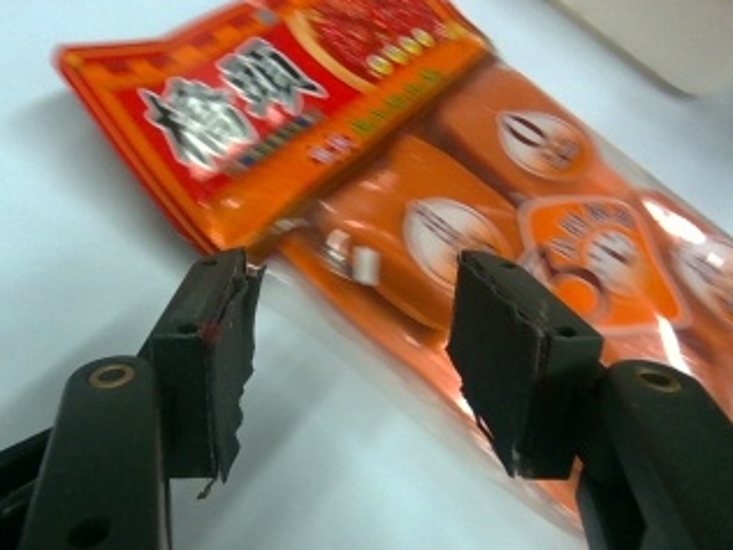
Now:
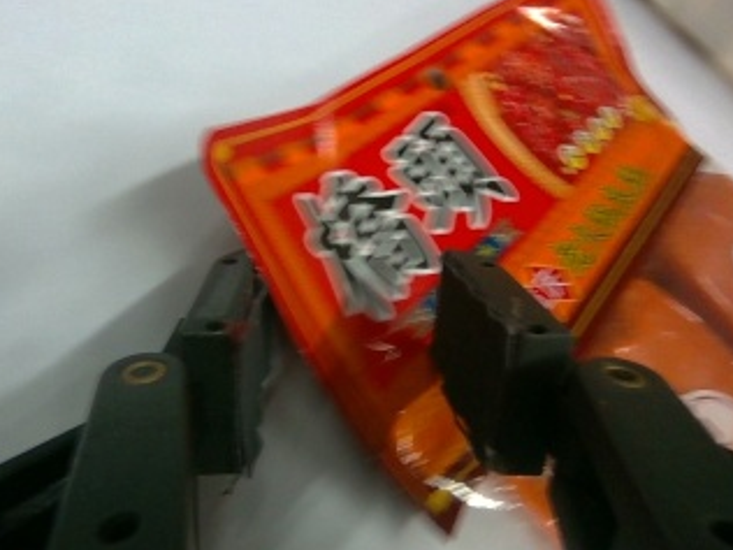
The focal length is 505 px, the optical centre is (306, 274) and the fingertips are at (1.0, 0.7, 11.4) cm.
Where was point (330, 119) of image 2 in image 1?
[173, 46]
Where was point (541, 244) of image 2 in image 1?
[343, 122]
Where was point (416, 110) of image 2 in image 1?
[245, 37]
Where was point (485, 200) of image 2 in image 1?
[298, 95]
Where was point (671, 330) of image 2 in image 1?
[431, 167]
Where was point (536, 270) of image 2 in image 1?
[333, 138]
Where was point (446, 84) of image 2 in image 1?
[274, 19]
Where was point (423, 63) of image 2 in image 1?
[254, 5]
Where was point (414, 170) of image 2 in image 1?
[241, 77]
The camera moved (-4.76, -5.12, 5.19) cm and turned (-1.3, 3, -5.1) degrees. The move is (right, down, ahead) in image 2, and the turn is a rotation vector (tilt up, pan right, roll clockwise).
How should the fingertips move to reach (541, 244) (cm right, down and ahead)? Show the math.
Match in image 1: (343, 122)
Lens distortion: small
Without the rotation = (343, 122) rotated by (1.3, -3, 5.1) degrees = (331, 113)
Disparity in x = 331 - 541 = -210 px
Pixels from centre = 331 - 306 = 25 px
Depth = (focal length · move right - pixels from centre · move ahead) / disparity = (505 · (-4.76) - 25 · 5.19) / (-210) = (-2403.8 - 129.75) / (-210) = -2533.55 / (-210) = 12.1 cm
Right of the camera = (x - centre x) · depth / focal length = (541 - 306) · 12.1 / 505 = 5.6 cm
Down from the camera = (y - centre y) · depth / focal length = (244 - 274) · 12.1 / 505 = -0.7 cm
Offset = (right, down, depth) - fingertips = (5.6, -0.7, 12.1) - (1.0, 0.7, 11.4) = (4.6, -1.4, 0.7) cm
Between the fingers? maybe
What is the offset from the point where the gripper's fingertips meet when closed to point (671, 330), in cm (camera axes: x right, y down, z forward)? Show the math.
Match in image 1: (431, 167)
Lens distortion: small
Without the rotation = (431, 167) rotated by (1.3, -3, 5.1) degrees = (413, 167)
Disparity in x = 413 - 671 = -258 px
Pixels from centre = 413 - 306 = 107 px
Depth = (focal length · move right - pixels from centre · move ahead) / disparity = (505 · (-4.76) - 107 · 5.19) / (-258) = (-2403.8 - 555.33) / (-258) = -2959.13 / (-258) = 11.5 cm
Right of the camera = (x - centre x) · depth / focal length = (671 - 306) · 11.5 / 505 = 8.3 cm
Down from the camera = (y - centre y) · depth / focal length = (330 - 274) · 11.5 / 505 = 1.3 cm
Offset = (right, down, depth) - fingertips = (8.3, 1.3, 11.5) - (1.0, 0.7, 11.4) = (7.3, 0.6, 0.1) cm
Between the fingers? no
